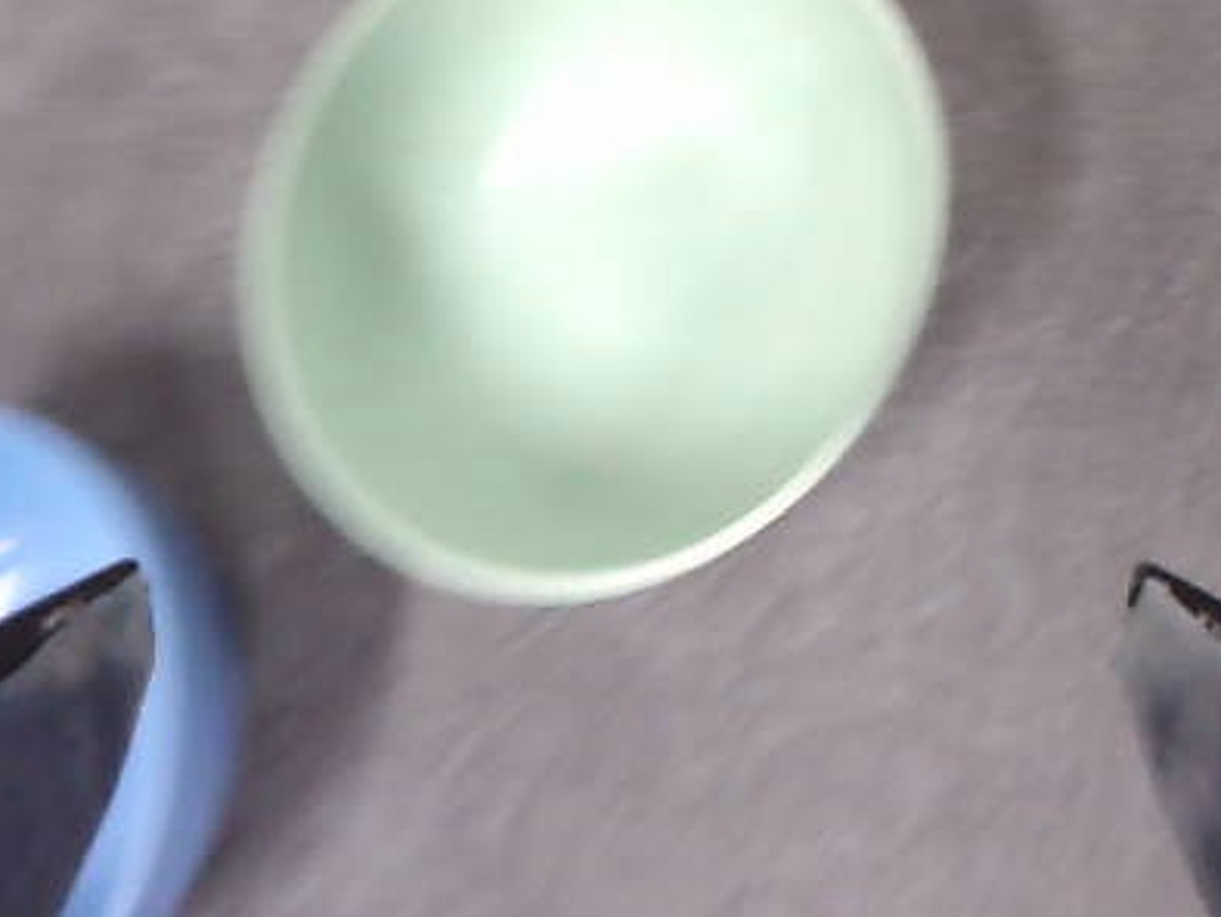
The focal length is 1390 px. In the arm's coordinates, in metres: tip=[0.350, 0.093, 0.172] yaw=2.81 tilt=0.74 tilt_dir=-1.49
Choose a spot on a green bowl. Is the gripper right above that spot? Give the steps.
Green bowl: at (602, 187)
Going straight down, the gripper lands at: (900, 682)
Offset right in the picture ≈ -0.060 m
Offset up in the picture ≈ 0.106 m
Picture right, in the arm's axes = (cos(yaw), sin(yaw)) = (cos(2.81), sin(2.81)) = (-0.946, 0.326)
Picture up, in the arm's axes = (-sin(yaw), cos(yaw)) = (-0.326, -0.946)
Move = offset right × picture right + offset up × picture up = -0.060 × (-0.946, 0.326) + 0.106 × (-0.326, -0.946) = (0.022, -0.120) m
Target = tip + move = (0.350, 0.093) + (0.022, -0.120) = (0.372, -0.027) m
Distance to move = √(0.022² + (-0.120)²) = 0.122 m
Lined up (within 0.02 m)? 0.122 ≥ 0.02, so no
